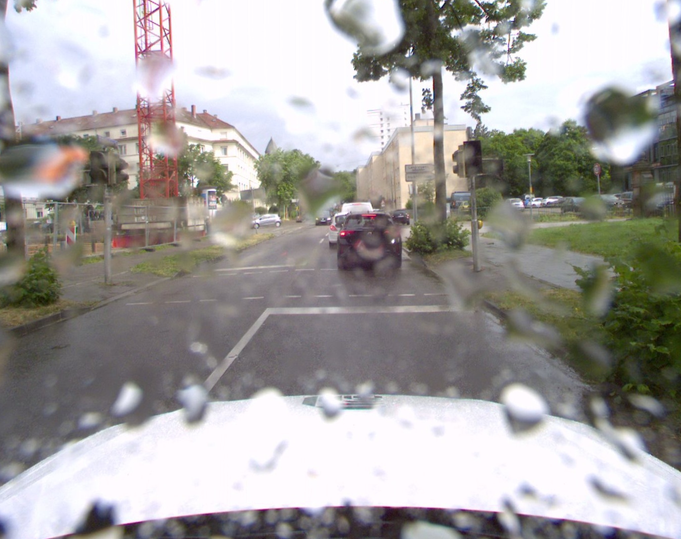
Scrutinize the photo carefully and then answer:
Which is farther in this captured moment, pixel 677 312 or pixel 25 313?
pixel 25 313

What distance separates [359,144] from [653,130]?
70677 millimetres

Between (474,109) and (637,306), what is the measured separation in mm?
13032

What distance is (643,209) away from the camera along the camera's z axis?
24588 mm

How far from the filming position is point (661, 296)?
3.68m

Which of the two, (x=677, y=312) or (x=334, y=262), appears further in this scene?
(x=334, y=262)

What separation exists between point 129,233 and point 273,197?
38142 millimetres

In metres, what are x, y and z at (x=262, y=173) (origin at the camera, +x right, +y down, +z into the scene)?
(-11.62, -14.10, 70.14)

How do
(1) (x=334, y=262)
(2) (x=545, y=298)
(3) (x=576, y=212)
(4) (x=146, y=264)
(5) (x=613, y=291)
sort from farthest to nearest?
(3) (x=576, y=212)
(4) (x=146, y=264)
(1) (x=334, y=262)
(2) (x=545, y=298)
(5) (x=613, y=291)

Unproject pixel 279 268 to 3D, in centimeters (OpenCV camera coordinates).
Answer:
(-171, -6, 1352)

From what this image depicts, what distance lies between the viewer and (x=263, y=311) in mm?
7813

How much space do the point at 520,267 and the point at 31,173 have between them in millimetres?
16991

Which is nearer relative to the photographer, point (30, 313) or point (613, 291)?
point (613, 291)

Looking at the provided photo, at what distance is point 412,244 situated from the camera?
1535 cm

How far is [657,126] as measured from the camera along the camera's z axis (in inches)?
2814

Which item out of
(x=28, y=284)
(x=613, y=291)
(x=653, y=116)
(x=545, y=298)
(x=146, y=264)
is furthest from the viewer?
(x=653, y=116)

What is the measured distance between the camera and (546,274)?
32.4 feet

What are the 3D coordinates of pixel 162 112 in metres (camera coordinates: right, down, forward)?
(-12.55, -10.86, 32.99)

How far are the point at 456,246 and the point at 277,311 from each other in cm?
849

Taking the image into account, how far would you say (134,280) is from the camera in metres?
12.6

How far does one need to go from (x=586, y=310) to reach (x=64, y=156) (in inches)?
2021

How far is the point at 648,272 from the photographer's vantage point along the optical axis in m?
4.09

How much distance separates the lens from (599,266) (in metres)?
3.94
